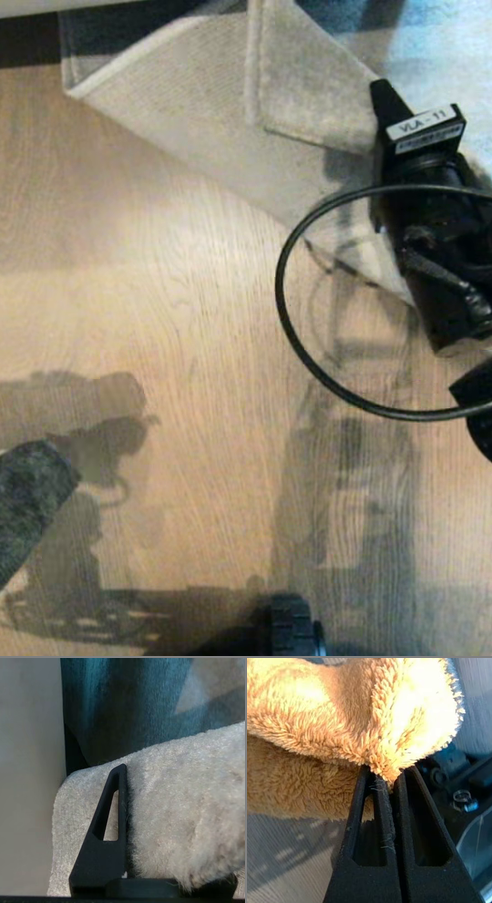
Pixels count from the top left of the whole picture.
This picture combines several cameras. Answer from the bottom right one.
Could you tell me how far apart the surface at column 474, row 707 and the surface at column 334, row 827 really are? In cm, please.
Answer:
about 39.3 centimeters
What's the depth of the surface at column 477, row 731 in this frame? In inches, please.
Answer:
about 28.7 inches
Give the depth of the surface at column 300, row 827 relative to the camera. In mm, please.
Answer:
about 550 millimeters
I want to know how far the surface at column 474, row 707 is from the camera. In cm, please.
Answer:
about 70.1 centimeters
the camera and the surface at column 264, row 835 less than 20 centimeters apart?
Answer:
no
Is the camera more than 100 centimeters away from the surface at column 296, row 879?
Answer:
no
